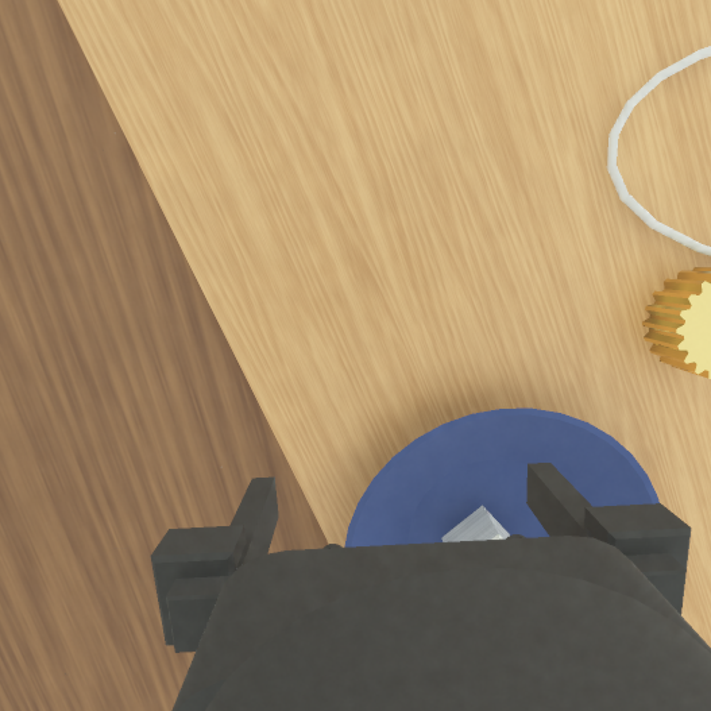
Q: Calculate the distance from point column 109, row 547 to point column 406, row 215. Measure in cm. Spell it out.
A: twenty-two centimetres
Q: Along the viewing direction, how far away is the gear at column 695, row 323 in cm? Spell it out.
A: nineteen centimetres
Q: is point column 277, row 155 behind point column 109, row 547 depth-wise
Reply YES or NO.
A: NO
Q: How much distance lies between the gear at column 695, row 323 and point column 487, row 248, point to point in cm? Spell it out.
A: nine centimetres
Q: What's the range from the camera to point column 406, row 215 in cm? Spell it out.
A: twenty centimetres
